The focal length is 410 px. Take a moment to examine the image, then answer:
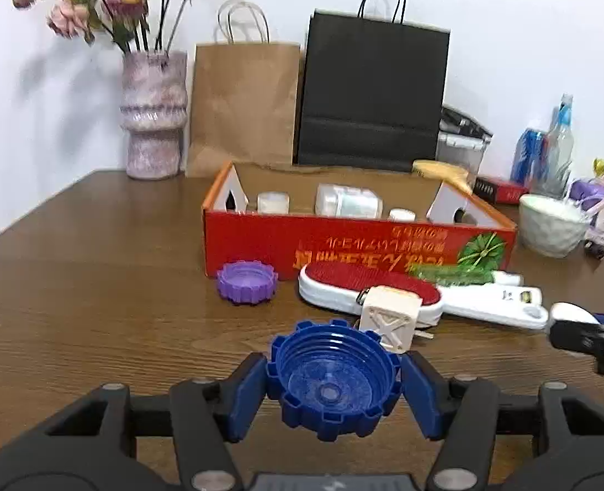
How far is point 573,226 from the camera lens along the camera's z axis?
0.50 meters

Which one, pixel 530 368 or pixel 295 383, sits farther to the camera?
pixel 530 368

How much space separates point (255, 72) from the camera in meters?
0.72

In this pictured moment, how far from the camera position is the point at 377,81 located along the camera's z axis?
68.9 centimetres

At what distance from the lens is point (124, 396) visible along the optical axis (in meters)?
0.09

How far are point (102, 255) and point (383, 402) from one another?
1.331 feet

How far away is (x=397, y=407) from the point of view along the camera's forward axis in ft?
0.85

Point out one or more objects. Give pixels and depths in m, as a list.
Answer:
- red box (282, 244): 0.398 m

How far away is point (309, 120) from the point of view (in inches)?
28.16

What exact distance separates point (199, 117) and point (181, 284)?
474 mm

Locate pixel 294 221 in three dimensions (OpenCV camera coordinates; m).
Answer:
(-0.007, -0.023, 0.388)

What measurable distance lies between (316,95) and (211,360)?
0.54m

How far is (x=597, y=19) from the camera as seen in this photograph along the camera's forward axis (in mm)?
706

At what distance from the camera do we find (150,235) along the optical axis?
1.645 ft

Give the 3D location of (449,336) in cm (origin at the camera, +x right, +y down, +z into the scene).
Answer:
(12.9, 8.0, 34.0)

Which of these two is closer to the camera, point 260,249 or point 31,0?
point 260,249

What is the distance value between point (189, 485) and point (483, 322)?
0.36m
